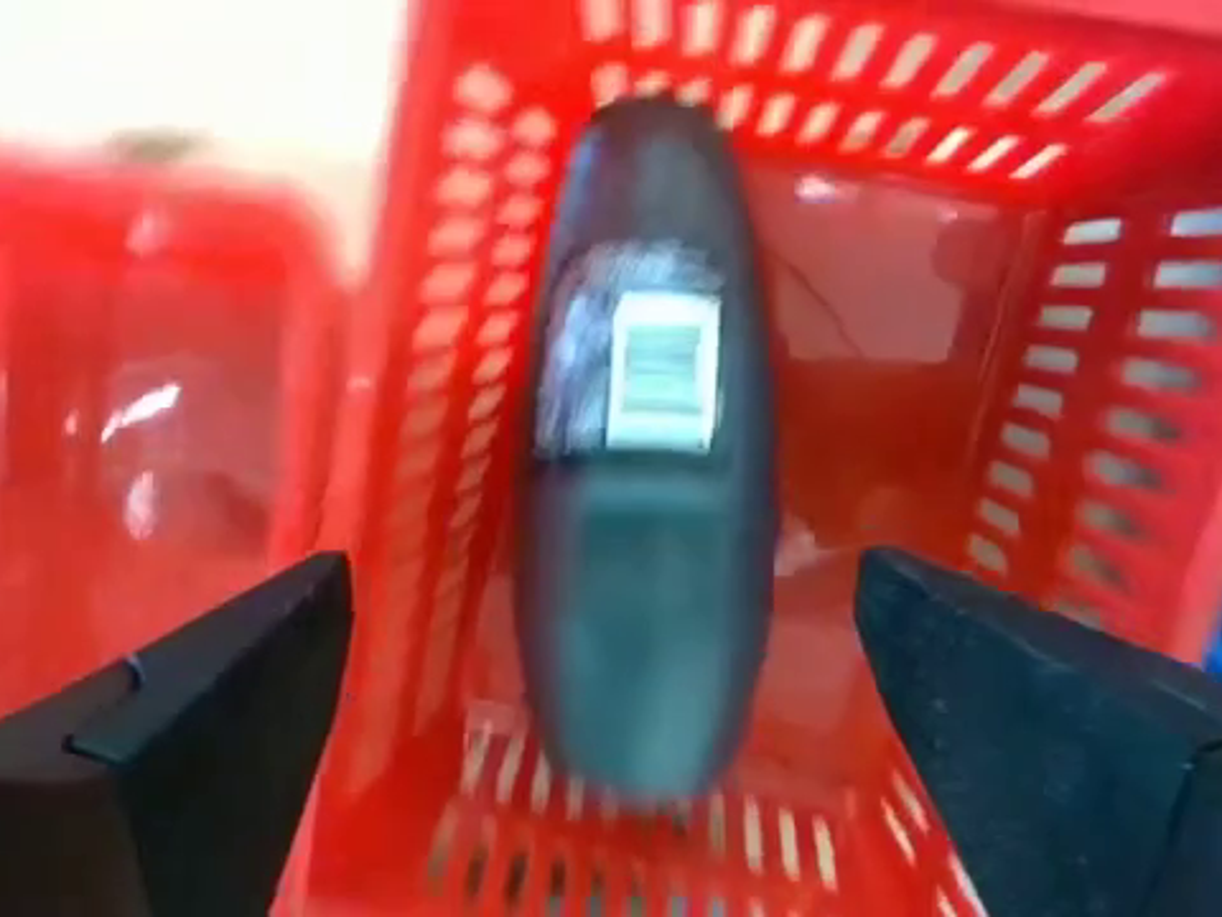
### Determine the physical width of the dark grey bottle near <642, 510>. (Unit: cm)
It measures about 3.9 centimetres.

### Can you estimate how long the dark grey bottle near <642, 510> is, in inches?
Roughly 4.6 inches at its longest.

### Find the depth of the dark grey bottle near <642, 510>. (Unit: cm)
Approximately 12.8 centimetres.

